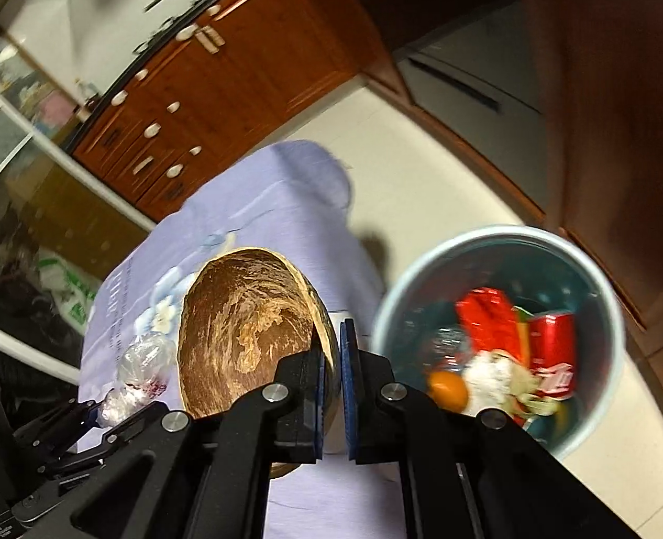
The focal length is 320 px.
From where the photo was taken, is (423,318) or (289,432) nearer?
(289,432)

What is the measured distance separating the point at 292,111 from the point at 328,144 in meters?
0.274

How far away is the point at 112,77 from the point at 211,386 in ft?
6.358

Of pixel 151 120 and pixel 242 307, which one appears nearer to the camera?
pixel 242 307

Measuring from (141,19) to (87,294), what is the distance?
1385 millimetres

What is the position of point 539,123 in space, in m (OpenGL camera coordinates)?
(0.322, 0.220, -0.383)

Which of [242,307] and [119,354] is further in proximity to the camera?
[119,354]

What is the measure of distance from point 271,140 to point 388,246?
2.851ft

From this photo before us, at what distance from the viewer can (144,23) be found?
1.018 meters

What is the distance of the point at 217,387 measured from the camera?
5.82 inches

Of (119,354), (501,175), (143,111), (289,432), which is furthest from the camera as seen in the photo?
(143,111)

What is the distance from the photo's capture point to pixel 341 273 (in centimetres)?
33.0

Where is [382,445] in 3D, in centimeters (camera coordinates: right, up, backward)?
(1.1, -4.0, -6.5)

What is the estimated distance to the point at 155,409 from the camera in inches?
6.92

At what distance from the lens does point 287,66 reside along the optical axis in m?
1.167

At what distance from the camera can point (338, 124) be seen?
129.6 cm

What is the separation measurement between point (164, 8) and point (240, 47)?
0.537 metres

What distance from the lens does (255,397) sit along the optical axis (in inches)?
3.01

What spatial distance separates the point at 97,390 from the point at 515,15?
0.855 m

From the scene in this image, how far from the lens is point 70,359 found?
1.676 metres

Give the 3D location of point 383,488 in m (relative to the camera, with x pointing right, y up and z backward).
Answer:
(0.036, -0.152, -0.183)

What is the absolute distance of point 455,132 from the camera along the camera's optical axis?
791mm

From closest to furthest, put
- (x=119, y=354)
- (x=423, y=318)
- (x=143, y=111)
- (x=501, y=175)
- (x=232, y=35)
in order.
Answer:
(x=423, y=318)
(x=119, y=354)
(x=501, y=175)
(x=232, y=35)
(x=143, y=111)
